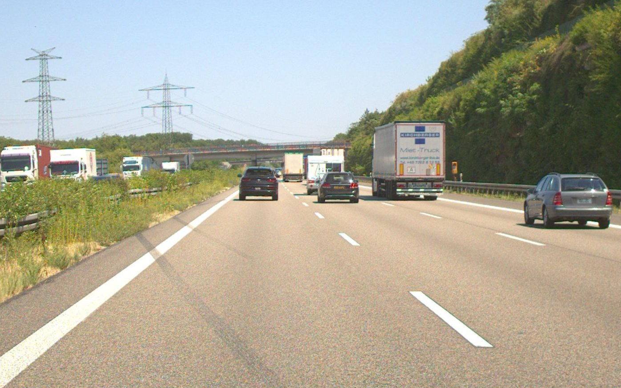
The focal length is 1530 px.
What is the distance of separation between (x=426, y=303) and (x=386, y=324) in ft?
8.13

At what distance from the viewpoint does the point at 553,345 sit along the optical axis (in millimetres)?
13362

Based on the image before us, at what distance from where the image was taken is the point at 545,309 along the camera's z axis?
16769 millimetres

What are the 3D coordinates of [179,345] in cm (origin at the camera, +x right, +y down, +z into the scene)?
(-113, 130, 1312)

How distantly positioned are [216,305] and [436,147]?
60.0 m

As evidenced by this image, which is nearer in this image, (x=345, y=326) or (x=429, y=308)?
(x=345, y=326)

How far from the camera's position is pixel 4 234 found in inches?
898

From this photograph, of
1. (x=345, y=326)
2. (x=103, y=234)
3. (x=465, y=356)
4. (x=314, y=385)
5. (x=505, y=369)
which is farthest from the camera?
(x=103, y=234)

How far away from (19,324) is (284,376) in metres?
4.43

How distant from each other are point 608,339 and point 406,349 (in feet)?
6.82

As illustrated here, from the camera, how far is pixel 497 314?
16249mm

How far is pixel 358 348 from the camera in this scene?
13.1 meters

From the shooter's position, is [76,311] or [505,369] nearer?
[505,369]

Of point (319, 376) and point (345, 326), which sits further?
point (345, 326)

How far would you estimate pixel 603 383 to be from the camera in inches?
436

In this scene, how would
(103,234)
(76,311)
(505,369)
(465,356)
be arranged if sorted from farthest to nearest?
(103,234) → (76,311) → (465,356) → (505,369)

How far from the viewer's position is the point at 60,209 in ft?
97.6

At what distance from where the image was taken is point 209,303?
56.9 feet

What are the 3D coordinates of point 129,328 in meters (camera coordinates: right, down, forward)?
(-1.73, 1.27, 14.52)

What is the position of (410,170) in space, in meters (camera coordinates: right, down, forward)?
(5.00, -1.17, 76.34)

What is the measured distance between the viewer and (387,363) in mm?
12071

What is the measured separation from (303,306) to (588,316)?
317 centimetres

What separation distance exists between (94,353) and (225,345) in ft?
4.01
